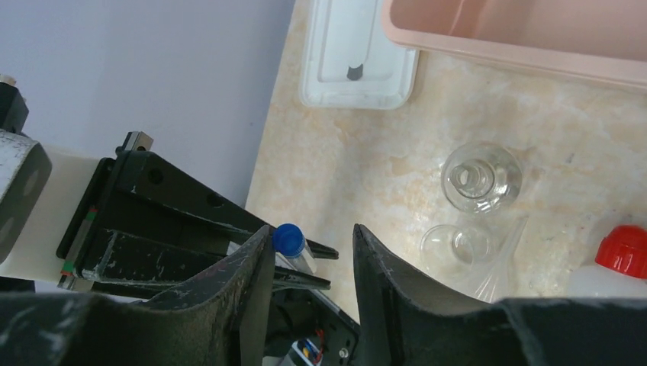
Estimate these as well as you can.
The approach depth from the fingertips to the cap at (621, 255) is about 4 centimetres.
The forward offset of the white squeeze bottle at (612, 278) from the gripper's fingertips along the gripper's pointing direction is 3 centimetres.
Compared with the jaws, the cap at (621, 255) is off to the right.
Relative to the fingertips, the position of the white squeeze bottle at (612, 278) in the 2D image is lower.
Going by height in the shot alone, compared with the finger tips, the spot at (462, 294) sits lower.
